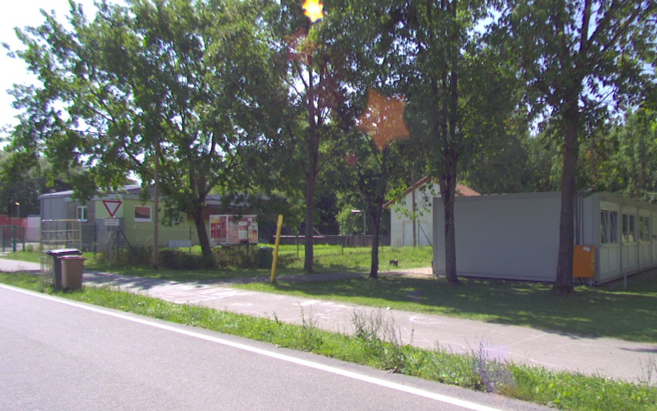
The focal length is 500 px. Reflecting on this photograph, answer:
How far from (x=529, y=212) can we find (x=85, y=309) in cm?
1306

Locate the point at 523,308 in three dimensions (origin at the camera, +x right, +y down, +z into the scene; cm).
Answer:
(399, 204, 977)

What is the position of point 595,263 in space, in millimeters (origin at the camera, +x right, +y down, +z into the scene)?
(8100, 1717, 14303)

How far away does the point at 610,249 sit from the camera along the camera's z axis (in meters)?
15.6

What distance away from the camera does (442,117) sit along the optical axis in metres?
13.0

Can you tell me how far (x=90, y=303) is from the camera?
35.9ft

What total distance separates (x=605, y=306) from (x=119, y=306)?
10.2 m

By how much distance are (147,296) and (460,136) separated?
351 inches

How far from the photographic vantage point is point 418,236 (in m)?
35.3

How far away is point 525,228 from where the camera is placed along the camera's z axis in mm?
16208

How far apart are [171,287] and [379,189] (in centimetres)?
705

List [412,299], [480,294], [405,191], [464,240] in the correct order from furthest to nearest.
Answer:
[405,191] > [464,240] > [480,294] > [412,299]

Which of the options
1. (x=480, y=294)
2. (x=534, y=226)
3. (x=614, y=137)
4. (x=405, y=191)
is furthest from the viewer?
(x=405, y=191)

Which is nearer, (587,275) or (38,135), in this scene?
(587,275)

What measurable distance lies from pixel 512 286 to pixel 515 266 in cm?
135

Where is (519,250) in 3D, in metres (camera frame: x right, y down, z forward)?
(6.52, 1.50, 16.31)

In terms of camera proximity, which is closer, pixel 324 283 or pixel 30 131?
pixel 324 283

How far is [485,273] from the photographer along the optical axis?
56.2 ft

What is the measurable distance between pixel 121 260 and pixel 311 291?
46.5ft

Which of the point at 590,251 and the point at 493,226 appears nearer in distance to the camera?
the point at 590,251

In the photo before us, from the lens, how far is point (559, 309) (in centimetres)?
980

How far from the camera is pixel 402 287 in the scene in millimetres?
14179

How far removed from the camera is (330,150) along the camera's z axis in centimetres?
2052
